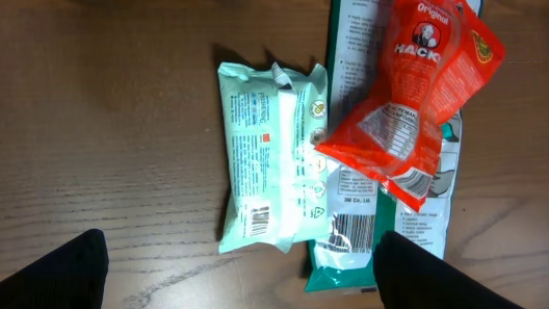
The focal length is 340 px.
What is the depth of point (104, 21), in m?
0.212
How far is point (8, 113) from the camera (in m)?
0.202
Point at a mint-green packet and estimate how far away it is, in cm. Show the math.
Location: (272, 154)
Edges: (272, 66), (274, 245)
Size in pixels = sqrt((274 - 272)^2 + (245 - 66)^2) = 179 px
Real size: about 12.7 cm
Distance = focal length * real size / size in pixels = 340 * 12.7 / 179 = 24.1 cm
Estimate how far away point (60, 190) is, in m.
0.215
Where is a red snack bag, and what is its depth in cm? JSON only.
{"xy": [418, 88], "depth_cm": 21.3}
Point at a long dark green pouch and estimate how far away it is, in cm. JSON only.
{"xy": [361, 4], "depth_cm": 25.0}
